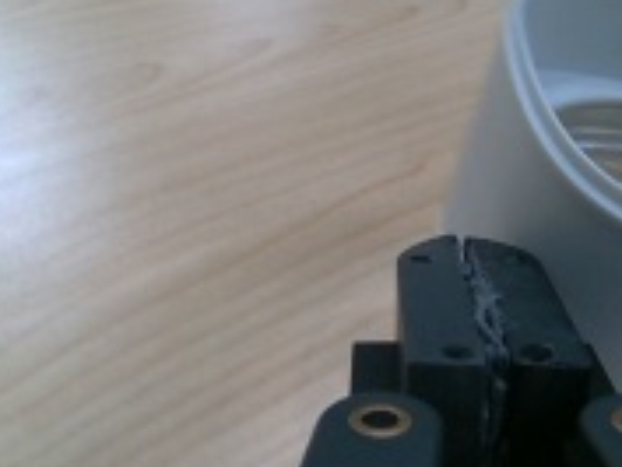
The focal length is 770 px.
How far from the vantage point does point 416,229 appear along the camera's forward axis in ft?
0.784

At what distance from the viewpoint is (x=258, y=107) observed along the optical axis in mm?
281

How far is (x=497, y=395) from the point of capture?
0.266 feet

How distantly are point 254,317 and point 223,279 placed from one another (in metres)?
0.016

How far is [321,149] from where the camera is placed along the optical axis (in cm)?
26.6

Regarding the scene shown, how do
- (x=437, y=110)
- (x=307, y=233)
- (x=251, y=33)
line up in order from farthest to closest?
(x=251, y=33), (x=437, y=110), (x=307, y=233)

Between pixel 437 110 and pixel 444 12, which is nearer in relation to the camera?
pixel 437 110

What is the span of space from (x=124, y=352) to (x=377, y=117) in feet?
0.460

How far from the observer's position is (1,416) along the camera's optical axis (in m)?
0.171

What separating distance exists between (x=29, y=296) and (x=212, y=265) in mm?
47

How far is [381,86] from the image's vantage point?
305mm

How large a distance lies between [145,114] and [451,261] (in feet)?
0.588

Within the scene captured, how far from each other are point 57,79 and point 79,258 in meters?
0.093

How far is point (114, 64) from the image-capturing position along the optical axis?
0.950 feet

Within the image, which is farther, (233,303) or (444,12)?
(444,12)

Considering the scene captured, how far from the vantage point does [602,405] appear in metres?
0.074

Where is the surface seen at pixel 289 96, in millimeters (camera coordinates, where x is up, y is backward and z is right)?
(50, -290, -7)

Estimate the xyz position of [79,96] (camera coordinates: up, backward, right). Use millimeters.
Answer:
(46, -271, -77)

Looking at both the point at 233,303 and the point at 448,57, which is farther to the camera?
the point at 448,57

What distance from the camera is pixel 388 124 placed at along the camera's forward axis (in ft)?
0.930

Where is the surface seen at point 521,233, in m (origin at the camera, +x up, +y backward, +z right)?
(0.000, -0.113, 0.032)

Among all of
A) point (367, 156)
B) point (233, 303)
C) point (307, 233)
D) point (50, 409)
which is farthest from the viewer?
point (367, 156)

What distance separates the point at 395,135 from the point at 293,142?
0.039 m
